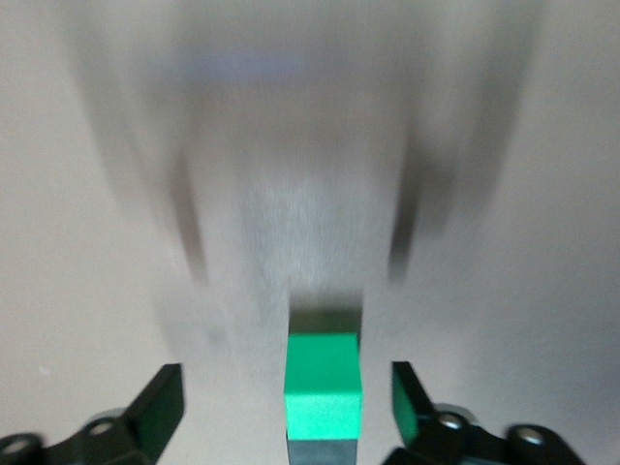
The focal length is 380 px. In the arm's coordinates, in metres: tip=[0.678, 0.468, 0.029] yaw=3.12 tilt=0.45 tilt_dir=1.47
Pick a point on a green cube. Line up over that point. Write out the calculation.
Green cube: pixel (324, 386)
Going straight down, the gripper lands at: (293, 312)
Offset right in the image ≈ 0.016 m
Offset up in the image ≈ -0.011 m
Image right, in the arm's axes = (cos(yaw), sin(yaw)) = (cos(3.12), sin(3.12)) = (-1.000, 0.022)
Image up, in the arm's axes = (-sin(yaw), cos(yaw)) = (-0.022, -1.000)
Move = offset right × image right + offset up × image up = 0.016 × (-1.000, 0.022) + (-0.011) × (-0.022, -1.000) = (-0.016, 0.011) m
Target = tip + move = (0.678, 0.468) + (-0.016, 0.011) = (0.662, 0.479) m
Length of the move = √((-0.016)² + 0.011²) = 0.019 m
Already lined up (within 0.02 m)? 0.019 < 0.02, so yes
